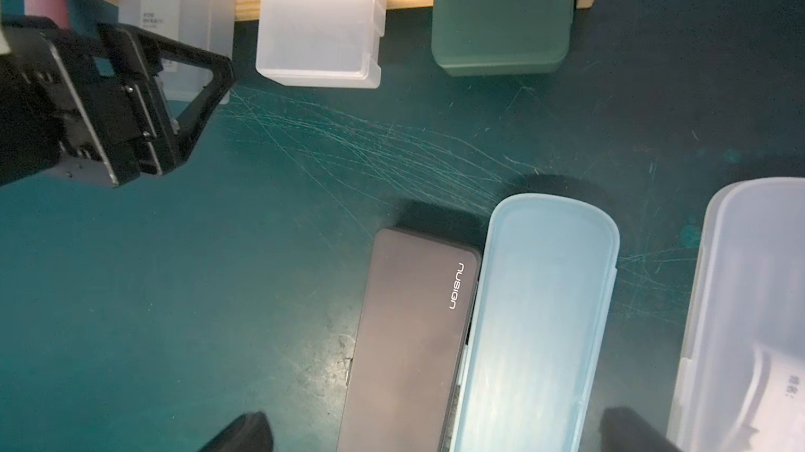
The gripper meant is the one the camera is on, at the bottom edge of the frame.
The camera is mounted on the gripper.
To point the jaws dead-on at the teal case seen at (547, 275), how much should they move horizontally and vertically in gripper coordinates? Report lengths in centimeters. 6.9 centimeters right / 2.5 centimeters down
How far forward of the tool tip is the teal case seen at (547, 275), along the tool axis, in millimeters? ~118 millimeters
